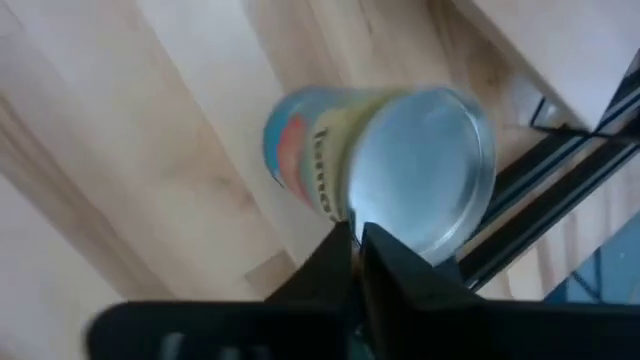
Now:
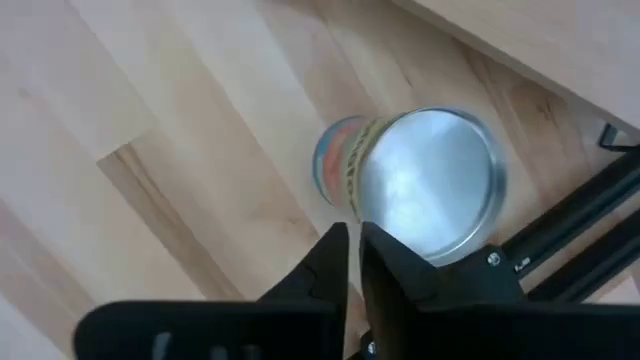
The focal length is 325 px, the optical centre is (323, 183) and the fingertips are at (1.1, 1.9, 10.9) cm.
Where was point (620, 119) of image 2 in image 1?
[565, 104]
